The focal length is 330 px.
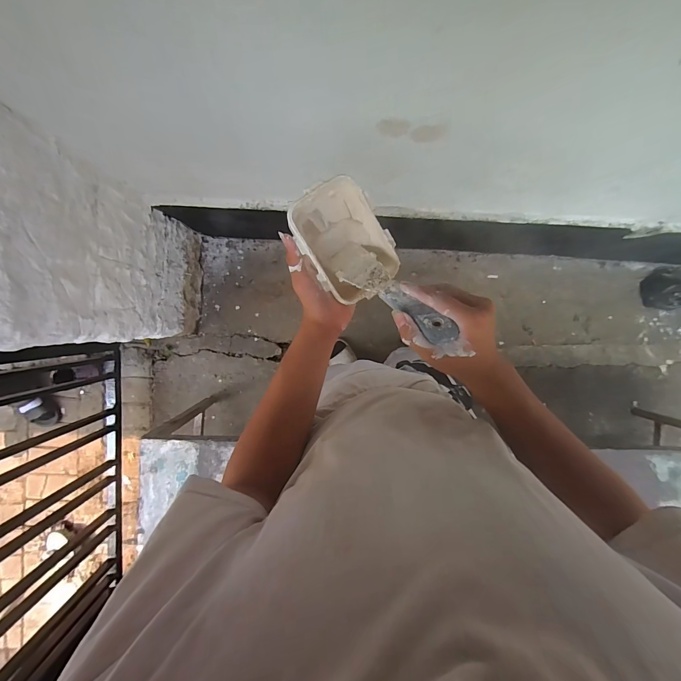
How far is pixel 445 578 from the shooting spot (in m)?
0.184

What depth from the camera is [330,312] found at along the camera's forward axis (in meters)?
0.433

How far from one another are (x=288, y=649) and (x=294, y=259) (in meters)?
0.345

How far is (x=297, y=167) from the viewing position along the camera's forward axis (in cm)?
90.5

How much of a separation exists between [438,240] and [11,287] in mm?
1342

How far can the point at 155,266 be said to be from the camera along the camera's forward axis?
1.066 metres

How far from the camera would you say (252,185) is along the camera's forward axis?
961 millimetres

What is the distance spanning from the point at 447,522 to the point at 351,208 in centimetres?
37.4

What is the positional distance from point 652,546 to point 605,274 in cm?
161.4

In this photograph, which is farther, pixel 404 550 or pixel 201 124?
pixel 201 124

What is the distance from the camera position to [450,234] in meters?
1.415

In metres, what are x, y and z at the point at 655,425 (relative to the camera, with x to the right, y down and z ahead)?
(1.371, 0.371, 1.456)

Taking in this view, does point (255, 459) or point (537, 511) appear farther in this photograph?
point (255, 459)

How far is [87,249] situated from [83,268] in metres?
0.046

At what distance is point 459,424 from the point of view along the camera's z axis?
0.353 metres

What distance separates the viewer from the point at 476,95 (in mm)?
765

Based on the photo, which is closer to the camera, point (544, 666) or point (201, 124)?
point (544, 666)

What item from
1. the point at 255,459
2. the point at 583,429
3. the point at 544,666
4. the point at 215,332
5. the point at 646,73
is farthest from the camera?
the point at 583,429

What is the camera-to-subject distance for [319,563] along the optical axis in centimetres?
19.8

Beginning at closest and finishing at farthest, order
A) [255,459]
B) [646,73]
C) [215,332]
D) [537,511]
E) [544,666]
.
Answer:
[544,666] → [537,511] → [255,459] → [646,73] → [215,332]

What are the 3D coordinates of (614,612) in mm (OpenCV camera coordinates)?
(143, 142, 175)

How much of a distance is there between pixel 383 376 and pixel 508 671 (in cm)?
37.5

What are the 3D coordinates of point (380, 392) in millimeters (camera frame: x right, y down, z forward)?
(51, 67, 435)
